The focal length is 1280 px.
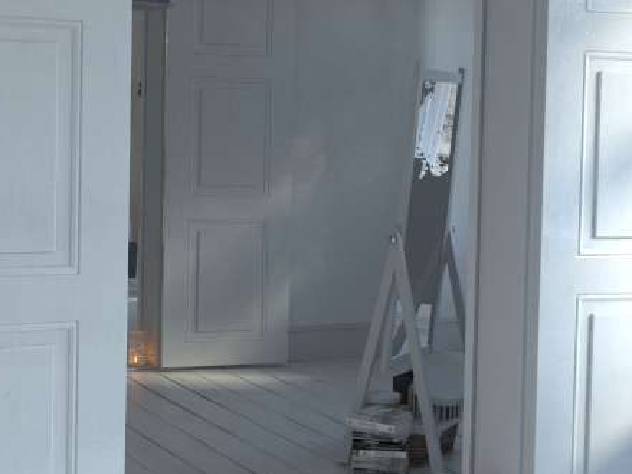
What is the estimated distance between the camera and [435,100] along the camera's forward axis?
476cm

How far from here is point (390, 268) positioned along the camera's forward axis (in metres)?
4.63

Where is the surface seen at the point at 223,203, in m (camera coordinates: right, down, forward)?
(-0.47, -0.17, 6.49)

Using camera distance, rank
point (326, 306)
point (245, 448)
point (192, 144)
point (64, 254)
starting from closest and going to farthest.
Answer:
point (64, 254)
point (245, 448)
point (192, 144)
point (326, 306)

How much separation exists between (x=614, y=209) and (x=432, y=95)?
1123 mm

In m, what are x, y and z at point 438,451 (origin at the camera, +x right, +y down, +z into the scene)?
(0.44, 0.76, 4.60)

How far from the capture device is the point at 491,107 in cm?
393

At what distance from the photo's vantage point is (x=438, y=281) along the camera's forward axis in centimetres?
506

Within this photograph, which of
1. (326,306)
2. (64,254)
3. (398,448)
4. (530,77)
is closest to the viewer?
(64,254)

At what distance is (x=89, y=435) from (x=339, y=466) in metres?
1.79

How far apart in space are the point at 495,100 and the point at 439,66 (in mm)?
3304

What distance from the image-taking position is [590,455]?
3848 millimetres

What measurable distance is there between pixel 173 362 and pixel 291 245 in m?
0.90

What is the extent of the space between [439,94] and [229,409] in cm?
177

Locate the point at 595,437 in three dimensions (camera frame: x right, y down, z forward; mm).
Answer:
(834, 596, 3846)

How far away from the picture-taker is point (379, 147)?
7.03m

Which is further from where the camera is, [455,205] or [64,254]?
[455,205]

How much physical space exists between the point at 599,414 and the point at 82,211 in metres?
1.72

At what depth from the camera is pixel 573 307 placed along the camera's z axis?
149 inches

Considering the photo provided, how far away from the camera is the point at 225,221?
6.50 meters

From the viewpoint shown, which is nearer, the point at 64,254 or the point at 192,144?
the point at 64,254

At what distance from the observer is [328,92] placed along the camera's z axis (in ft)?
22.5
